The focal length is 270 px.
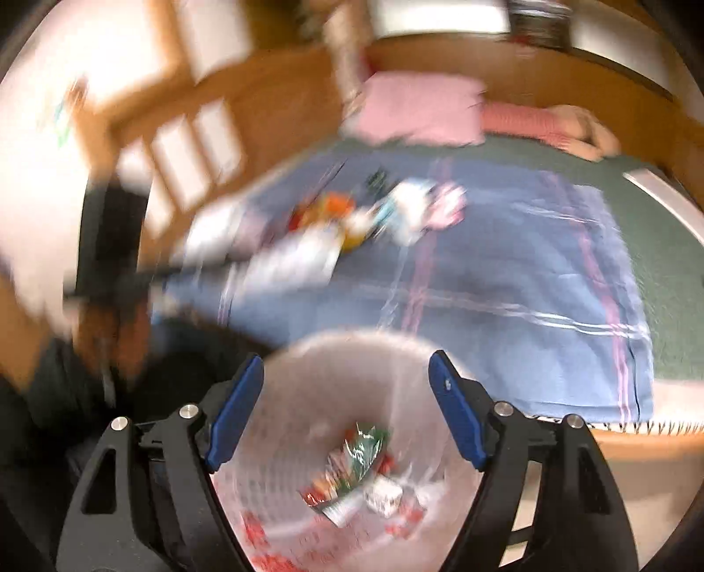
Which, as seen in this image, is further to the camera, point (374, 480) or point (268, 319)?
point (268, 319)

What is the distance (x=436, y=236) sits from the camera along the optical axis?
17.61 inches

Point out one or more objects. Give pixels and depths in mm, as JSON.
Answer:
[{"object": "pink pillow", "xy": [418, 110], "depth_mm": 847}, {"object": "green snack packet", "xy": [360, 452], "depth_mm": 251}, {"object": "bin", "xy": [352, 343], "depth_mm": 268}, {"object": "blue blanket", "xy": [505, 272], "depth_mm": 361}, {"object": "striped doll", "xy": [540, 122], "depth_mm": 752}]

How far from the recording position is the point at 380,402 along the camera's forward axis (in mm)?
291

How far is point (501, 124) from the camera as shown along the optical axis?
0.841 meters

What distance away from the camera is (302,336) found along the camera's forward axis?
36.4cm

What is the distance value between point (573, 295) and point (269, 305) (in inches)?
18.67

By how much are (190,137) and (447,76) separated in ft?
3.389

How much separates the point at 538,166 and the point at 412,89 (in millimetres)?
610

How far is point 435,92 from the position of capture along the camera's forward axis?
842 millimetres

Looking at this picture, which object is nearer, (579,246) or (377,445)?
(377,445)

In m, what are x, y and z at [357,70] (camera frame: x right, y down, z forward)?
(0.047, -1.043, 1.004)

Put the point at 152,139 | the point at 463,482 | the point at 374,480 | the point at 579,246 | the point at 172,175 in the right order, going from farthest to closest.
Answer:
1. the point at 172,175
2. the point at 152,139
3. the point at 579,246
4. the point at 374,480
5. the point at 463,482

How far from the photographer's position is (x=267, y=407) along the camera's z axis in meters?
0.271

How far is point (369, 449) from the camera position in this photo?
252 mm

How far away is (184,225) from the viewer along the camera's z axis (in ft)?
2.029

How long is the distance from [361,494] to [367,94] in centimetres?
138.7

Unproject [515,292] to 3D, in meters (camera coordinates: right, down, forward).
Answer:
(0.238, 0.009, 0.332)
